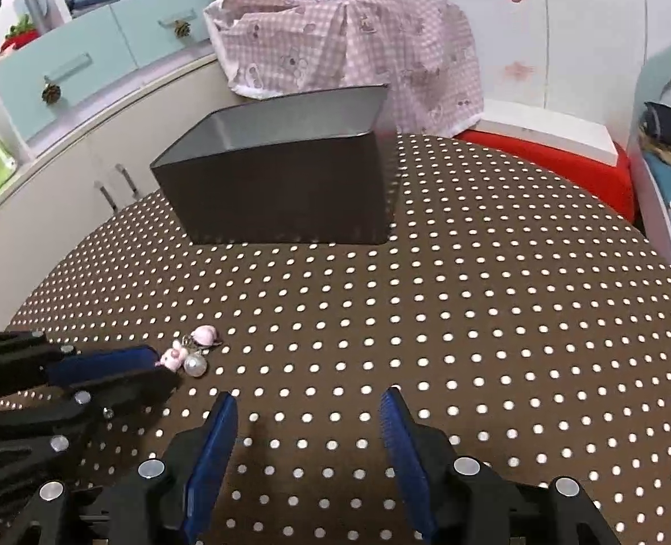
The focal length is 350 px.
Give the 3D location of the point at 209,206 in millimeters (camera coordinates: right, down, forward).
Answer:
(-78, -43, 209)

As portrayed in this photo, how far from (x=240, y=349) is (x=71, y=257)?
0.838 feet

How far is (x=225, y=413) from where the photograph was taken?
0.329ft

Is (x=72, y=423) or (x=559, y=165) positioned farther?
(x=559, y=165)

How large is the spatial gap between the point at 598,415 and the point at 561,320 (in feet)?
0.165

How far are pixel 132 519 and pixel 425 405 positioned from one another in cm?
11.2

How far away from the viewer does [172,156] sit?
0.207m

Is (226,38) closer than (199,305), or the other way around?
(199,305)

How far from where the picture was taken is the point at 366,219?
191mm

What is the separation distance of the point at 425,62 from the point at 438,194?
2.804 ft

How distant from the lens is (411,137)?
29.9cm

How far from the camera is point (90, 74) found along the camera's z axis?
2.103 feet

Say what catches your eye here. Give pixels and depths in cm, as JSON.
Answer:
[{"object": "pink checked cloth", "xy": [357, 35], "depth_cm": 65.2}, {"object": "red stool", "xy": [573, 166], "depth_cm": 92.3}, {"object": "box", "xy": [289, 194], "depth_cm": 19.1}, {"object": "bunny", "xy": [171, 358], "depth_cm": 15.8}]

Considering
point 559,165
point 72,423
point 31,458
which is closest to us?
point 31,458

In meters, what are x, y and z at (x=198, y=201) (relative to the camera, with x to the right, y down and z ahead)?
(-0.085, -0.047, 0.209)

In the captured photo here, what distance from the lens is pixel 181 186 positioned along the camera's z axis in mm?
201

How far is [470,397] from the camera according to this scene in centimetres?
12.8

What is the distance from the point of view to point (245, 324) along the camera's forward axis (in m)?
0.177
